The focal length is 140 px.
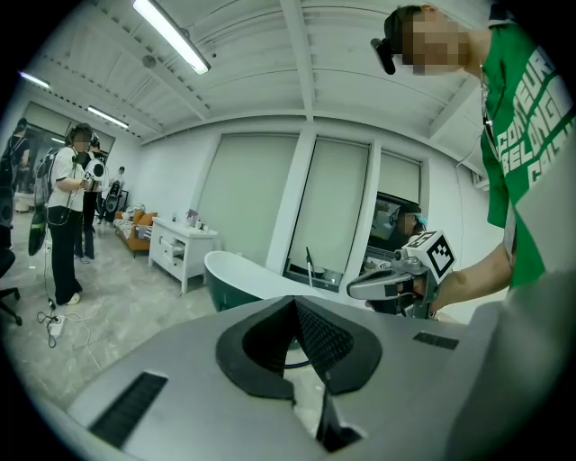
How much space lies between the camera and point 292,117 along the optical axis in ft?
5.65

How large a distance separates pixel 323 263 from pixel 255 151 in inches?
80.08

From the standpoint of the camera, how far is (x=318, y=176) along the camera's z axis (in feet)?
6.00

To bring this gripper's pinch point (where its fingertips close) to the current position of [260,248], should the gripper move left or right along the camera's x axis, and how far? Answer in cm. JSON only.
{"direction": "left", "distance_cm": 43.2}

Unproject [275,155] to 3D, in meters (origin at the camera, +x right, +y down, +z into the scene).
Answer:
(-0.226, -1.154, 1.953)

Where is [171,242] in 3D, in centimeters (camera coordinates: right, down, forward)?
(-156.6, 17.1, 145.8)

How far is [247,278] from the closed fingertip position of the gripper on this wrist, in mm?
1580

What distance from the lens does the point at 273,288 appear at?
1.47 metres

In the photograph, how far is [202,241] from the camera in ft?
5.33

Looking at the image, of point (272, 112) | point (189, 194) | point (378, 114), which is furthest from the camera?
point (189, 194)

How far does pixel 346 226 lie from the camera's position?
1.71 meters

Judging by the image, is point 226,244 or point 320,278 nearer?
point 320,278

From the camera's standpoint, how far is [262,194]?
76.67 inches

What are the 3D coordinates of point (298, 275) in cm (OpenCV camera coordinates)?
(10.9, 62.9, 182.8)

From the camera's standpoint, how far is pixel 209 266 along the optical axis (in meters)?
1.07

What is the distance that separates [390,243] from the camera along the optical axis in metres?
1.63

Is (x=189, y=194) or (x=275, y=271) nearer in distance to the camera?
(x=275, y=271)

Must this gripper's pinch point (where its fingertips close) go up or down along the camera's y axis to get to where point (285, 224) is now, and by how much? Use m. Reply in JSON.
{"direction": "up", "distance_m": 0.115}

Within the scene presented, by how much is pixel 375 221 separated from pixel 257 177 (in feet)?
5.98

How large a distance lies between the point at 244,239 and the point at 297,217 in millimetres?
847

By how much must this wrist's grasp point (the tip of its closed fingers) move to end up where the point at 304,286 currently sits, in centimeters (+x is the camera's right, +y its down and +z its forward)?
(15.4, 60.0, 137.6)

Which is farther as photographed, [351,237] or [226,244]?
[226,244]

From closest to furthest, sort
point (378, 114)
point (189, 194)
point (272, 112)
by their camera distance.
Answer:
point (378, 114)
point (272, 112)
point (189, 194)

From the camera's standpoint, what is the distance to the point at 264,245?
1.89 metres

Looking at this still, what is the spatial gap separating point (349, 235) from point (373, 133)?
1.46 meters

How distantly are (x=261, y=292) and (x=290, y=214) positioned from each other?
0.98 meters

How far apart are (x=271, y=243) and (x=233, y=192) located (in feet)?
3.57
